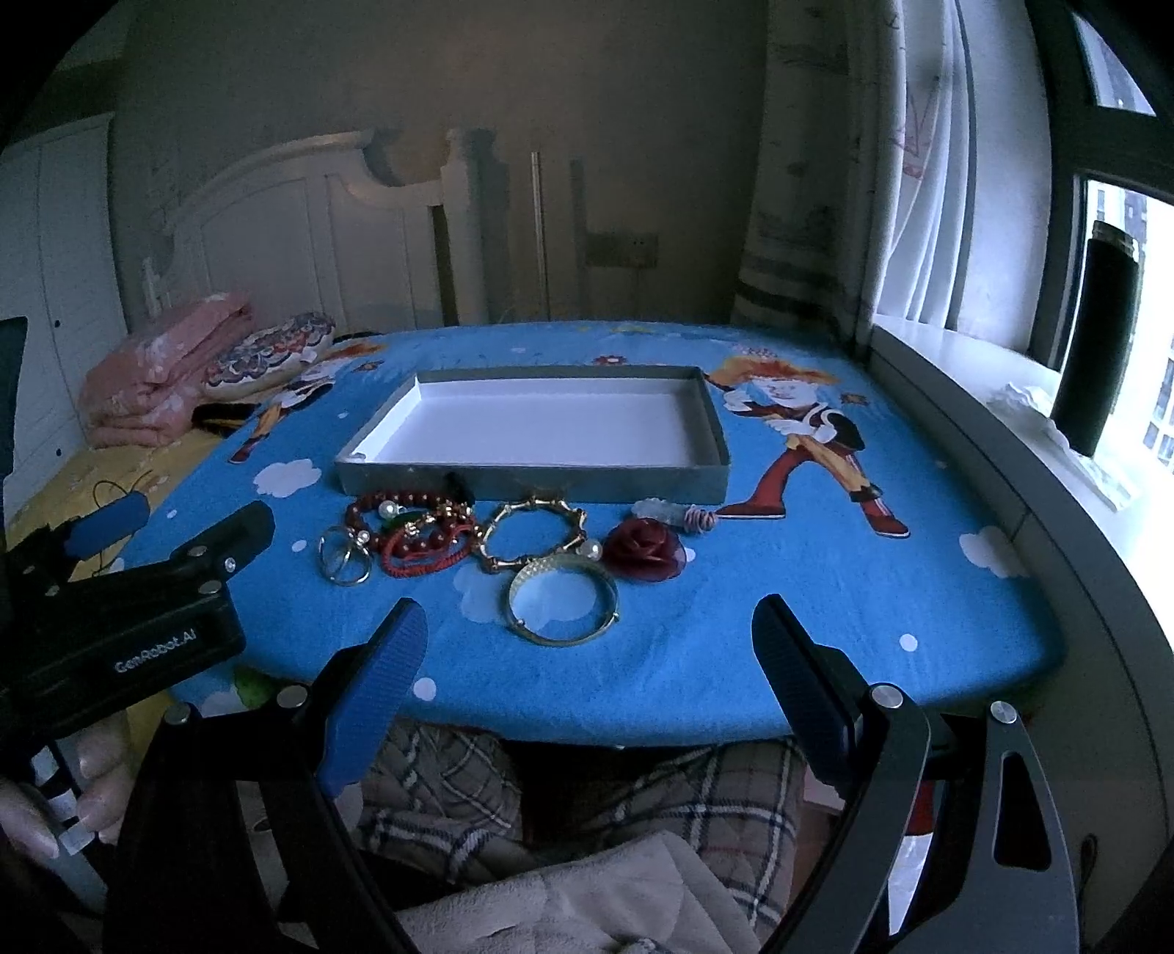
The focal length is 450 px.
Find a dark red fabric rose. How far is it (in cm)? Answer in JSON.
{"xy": [642, 548], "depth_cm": 25.2}
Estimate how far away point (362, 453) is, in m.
0.35
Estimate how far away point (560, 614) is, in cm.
23.9
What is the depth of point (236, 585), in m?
0.25
